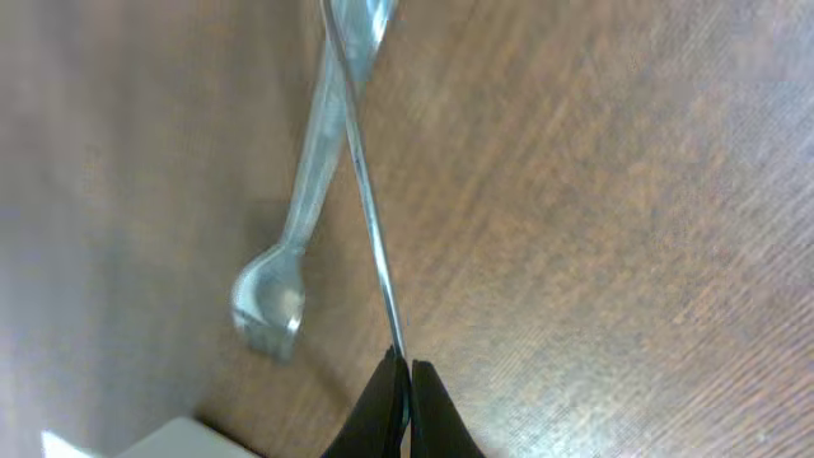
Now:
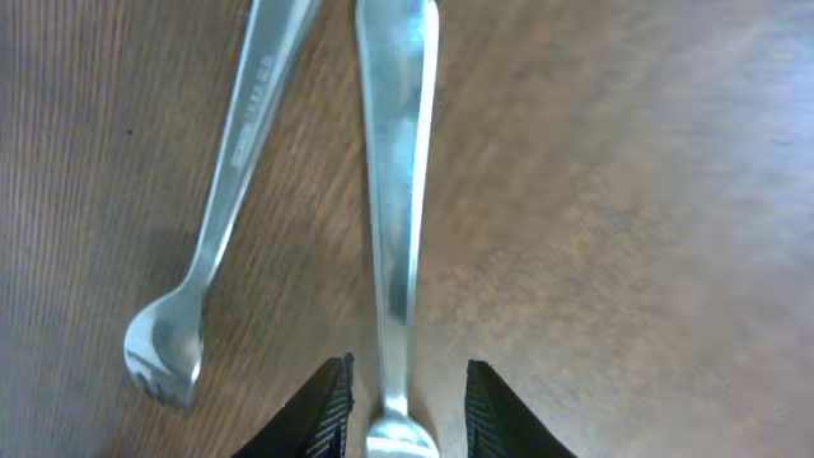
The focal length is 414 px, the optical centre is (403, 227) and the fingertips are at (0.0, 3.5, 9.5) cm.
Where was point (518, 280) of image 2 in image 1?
[586, 232]
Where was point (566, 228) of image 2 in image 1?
[634, 181]
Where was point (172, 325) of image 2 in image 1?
[272, 281]
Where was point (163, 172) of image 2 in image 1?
[262, 145]
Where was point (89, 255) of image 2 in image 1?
[199, 223]
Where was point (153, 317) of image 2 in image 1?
[254, 275]
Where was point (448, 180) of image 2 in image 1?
[519, 141]
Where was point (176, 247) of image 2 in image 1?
[273, 211]
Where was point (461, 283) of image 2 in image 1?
[531, 237]
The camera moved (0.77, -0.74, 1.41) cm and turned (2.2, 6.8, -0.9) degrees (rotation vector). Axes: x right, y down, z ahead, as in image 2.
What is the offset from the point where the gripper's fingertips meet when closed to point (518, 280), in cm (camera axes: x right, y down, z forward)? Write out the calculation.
In image 1: (586, 232)
Lens distortion: small
Without the rotation = (586, 232) rotated by (-2.2, -6.8, 0.9) degrees = (530, 250)
Disparity in y = 250 − 280 = -30 px
Pixels from centre = 250 − 227 = 23 px
Depth = (focal length × move down − pixels from centre × move ahead) ÷ disparity = (414 × (-0.74) − 23 × 1.41) ÷ (-30) = (-306.36 − 32.43) ÷ (-30) = -338.79 ÷ (-30) = 11.3 cm
Right of the camera = (x − centre x) × depth ÷ focal length = (518 − 403) × 11.3 ÷ 414 = 3.1 cm
Down from the camera = (y − centre y) × depth ÷ focal length = (280 − 227) × 11.3 ÷ 414 = 1.4 cm
From the fingertips = (right, down, depth) − fingertips = (3.1, 1.4, 11.3) − (0.0, 3.5, 9.5) = (3.1, -2.1, 1.8) cm
Between the fingers? no
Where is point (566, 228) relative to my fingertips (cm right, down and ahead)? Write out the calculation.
In image 1: (634, 181)
Lens distortion: small
Without the rotation = (634, 181) rotated by (-2.2, -6.8, 0.9) degrees = (573, 202)
Disparity in y = 202 − 228 = -26 px
Pixels from centre = 202 − 227 = -25 px
Depth = (focal length × move down − pixels from centre × move ahead) ÷ disparity = (414 × (-0.74) − (-25) × 1.41) ÷ (-26) = (-306.36 − (-35.25)) ÷ (-26) = -271.11 ÷ (-26) = 10.4 cm
Right of the camera = (x − centre x) × depth ÷ focal length = (566 − 403) × 10.4 ÷ 414 = 4.1 cm
Down from the camera = (y − centre y) × depth ÷ focal length = (228 − 227) × 10.4 ÷ 414 = 0.0 cm
From the fingertips = (right, down, depth) − fingertips = (4.1, 0.0, 10.4) − (0.0, 3.5, 9.5) = (4.1, -3.5, 0.9) cm
Between the fingers? no
